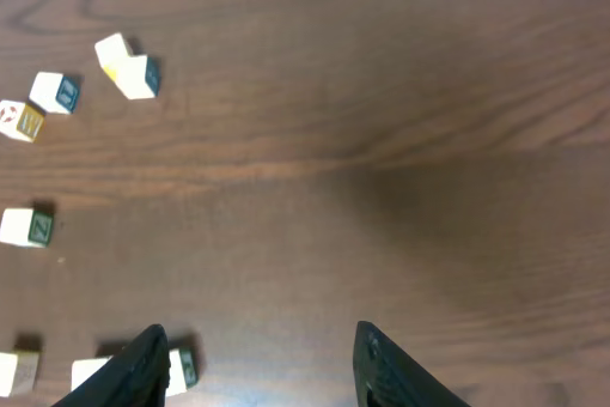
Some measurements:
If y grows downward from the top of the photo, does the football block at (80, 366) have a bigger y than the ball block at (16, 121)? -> Yes.
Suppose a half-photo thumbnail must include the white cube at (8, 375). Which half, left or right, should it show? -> Left.
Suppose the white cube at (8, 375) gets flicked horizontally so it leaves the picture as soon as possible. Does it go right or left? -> Left.
